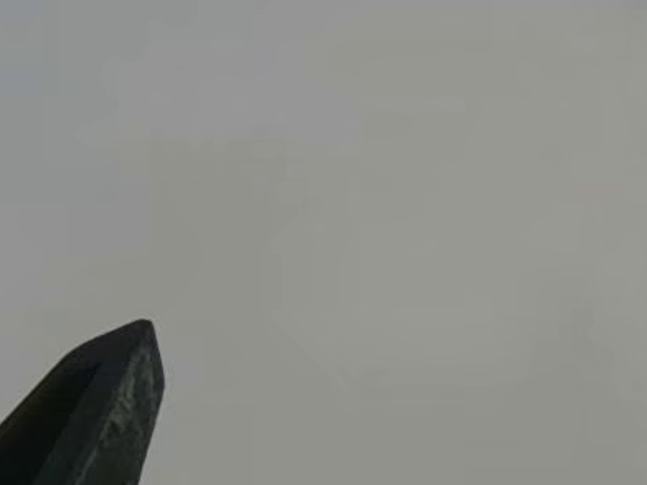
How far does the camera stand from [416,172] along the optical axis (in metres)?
0.32

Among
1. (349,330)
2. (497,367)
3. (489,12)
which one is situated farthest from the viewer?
(489,12)

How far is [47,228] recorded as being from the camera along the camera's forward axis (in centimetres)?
36.7

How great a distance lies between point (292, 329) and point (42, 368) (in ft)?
0.24

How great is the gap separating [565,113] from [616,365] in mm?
108

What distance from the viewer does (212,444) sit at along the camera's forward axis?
0.863 ft

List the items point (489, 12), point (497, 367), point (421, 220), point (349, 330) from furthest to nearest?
point (489, 12) → point (421, 220) → point (349, 330) → point (497, 367)

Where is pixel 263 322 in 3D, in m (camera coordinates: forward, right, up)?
(0.293, -0.015, -0.022)

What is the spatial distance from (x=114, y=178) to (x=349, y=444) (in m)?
0.17

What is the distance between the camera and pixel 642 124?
30.7cm

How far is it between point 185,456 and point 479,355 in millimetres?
76

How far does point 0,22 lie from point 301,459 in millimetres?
348

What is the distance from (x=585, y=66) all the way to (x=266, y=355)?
0.474ft

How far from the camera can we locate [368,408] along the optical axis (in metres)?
0.26

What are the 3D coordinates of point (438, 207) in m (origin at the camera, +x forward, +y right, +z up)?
(0.308, 0.034, 0.010)

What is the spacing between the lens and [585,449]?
22.4 centimetres

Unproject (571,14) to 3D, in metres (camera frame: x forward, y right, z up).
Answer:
(0.372, 0.087, 0.079)

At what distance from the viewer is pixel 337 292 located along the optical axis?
29.3 centimetres

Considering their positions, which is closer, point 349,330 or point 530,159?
point 349,330

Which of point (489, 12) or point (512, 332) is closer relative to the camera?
point (512, 332)

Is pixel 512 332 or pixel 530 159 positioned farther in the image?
pixel 530 159

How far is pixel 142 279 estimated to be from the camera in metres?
0.33

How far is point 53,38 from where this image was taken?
49.2cm
